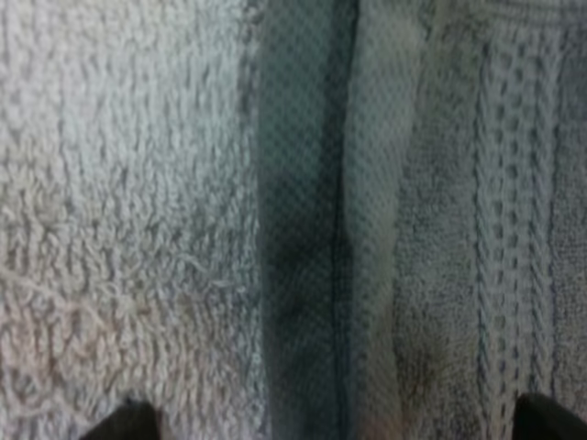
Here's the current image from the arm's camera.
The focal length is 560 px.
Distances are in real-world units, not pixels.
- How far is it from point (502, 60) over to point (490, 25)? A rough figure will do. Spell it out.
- nine millimetres
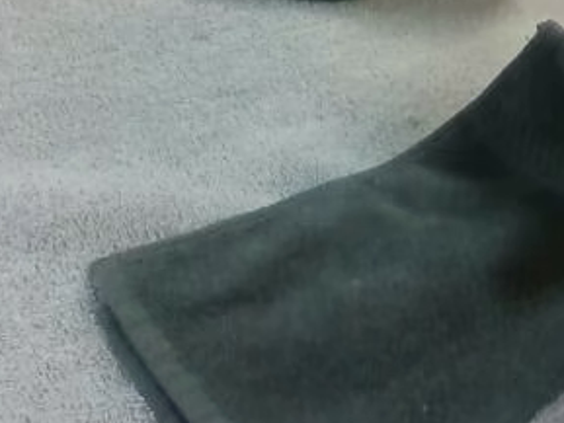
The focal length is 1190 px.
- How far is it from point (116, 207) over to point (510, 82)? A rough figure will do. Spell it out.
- one hundred eighty-three millimetres
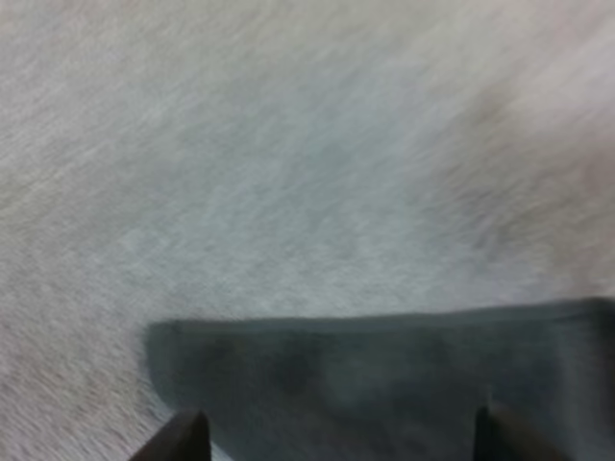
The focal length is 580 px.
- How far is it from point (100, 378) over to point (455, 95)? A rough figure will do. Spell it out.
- two hundred twenty-eight millimetres
